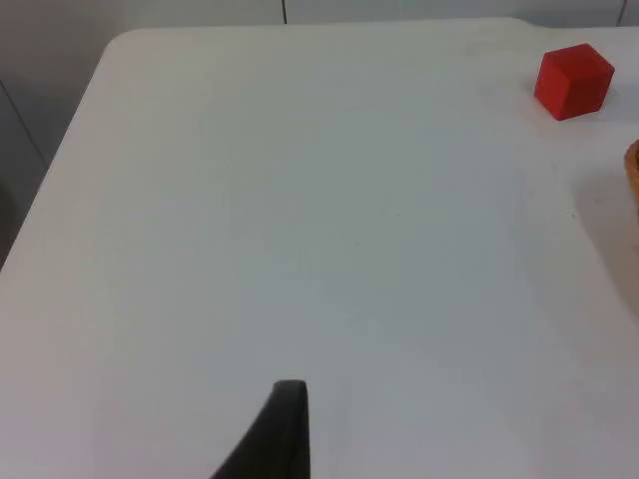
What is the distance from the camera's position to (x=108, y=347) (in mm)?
466

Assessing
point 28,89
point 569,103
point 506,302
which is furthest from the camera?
point 28,89

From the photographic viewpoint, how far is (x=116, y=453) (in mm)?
411

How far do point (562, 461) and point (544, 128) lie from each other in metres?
0.343

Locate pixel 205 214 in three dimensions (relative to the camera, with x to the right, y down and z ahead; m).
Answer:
(-0.107, -0.033, 0.555)

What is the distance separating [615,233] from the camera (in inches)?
20.38

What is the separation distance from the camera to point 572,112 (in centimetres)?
61.3

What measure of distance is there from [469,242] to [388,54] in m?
0.300

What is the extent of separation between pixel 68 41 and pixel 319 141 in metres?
0.409

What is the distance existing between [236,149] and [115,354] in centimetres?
24.5

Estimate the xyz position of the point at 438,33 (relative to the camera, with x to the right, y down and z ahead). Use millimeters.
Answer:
(138, -259, 736)

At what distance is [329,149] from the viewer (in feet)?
1.992

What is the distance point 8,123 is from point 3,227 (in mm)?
224

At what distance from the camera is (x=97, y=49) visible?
2.653 ft

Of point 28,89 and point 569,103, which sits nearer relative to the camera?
point 569,103

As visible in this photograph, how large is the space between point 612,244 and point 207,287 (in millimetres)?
335

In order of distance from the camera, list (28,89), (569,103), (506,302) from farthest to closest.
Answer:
(28,89) > (569,103) > (506,302)

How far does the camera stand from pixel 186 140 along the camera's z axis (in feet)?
2.058

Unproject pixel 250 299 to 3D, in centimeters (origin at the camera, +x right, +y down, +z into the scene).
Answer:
(-5.9, 4.0, 48.9)

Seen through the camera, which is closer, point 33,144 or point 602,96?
point 602,96

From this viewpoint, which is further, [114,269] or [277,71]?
[277,71]

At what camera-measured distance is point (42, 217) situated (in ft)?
1.848

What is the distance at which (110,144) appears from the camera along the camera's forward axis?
62.8 centimetres
